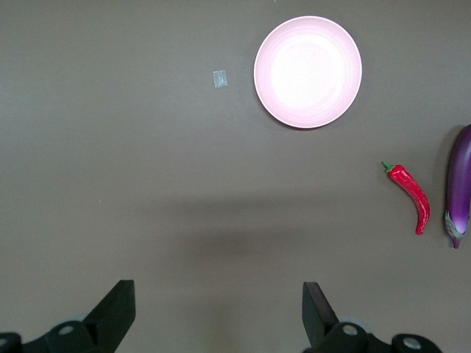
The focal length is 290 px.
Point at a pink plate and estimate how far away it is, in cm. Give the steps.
Pixel: (307, 62)
Edge pixels: (307, 16), (307, 127)
Size in pixels = 127 − 16 = 111 px
Physical size ≈ 19.9 cm
Distance = focal length × physical size / size in pixels = 290 × 19.9 / 111 = 52.0 cm
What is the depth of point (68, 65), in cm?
54.3
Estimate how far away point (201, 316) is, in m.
0.62
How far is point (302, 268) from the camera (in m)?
0.60
